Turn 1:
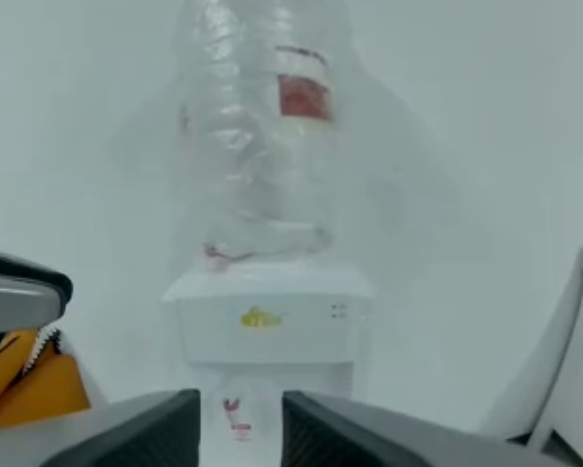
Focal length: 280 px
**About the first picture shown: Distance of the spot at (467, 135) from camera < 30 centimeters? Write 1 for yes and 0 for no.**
0

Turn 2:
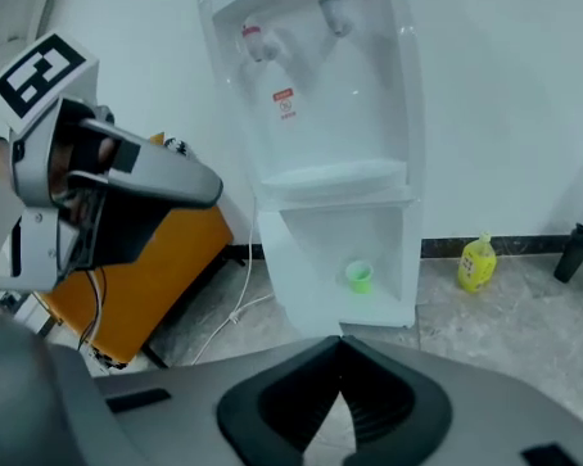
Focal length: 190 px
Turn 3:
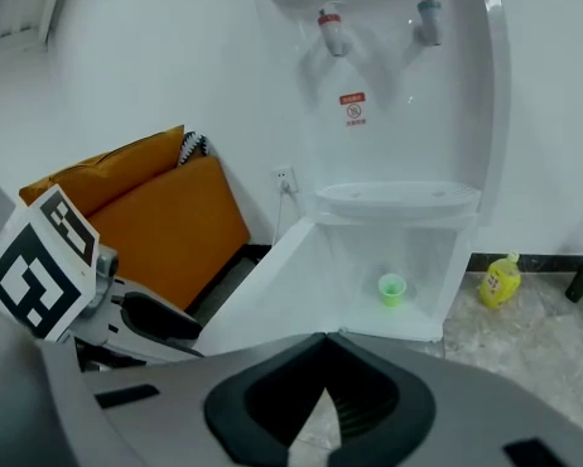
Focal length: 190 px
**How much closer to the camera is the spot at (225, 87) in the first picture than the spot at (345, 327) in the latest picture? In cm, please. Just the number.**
12.3

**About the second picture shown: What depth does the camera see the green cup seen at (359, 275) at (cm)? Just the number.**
50.7

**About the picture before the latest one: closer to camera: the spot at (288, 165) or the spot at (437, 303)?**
spot at (288, 165)

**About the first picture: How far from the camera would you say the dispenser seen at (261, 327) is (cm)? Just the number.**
36.2

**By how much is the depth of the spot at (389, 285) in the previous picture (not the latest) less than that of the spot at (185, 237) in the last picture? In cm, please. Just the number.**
12.3

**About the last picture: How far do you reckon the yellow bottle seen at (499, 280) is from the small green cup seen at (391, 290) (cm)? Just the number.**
34.3

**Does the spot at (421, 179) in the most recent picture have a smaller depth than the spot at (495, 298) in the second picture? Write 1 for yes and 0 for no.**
1

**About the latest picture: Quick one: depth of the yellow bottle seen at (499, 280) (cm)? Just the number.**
34.6

